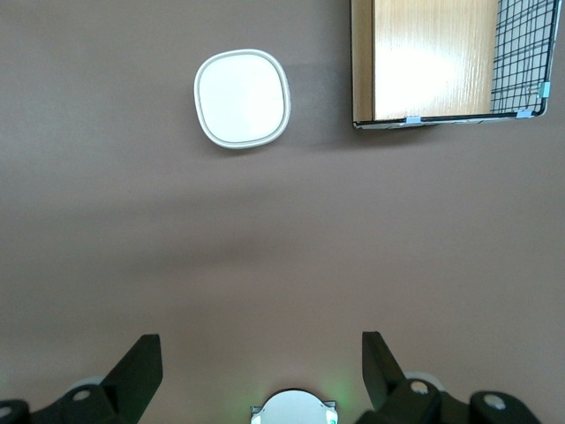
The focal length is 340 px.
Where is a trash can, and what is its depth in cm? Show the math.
Position in the image: (243, 97)
Edge pixels: (235, 50), (249, 148)
Apparent span = sqrt((249 - 235)^2 + (148 - 50)^2) = 99 px
Physical span: about 13.2 cm
Distance from the camera = focal length * physical span / apparent span = 340 * 13.2 / 99 = 45.3 cm
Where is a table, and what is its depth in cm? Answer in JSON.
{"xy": [106, 221], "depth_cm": 65.4}
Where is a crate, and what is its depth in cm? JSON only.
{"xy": [433, 62], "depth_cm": 43.6}
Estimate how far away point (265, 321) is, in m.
0.70
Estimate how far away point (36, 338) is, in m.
0.71
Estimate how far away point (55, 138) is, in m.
0.62
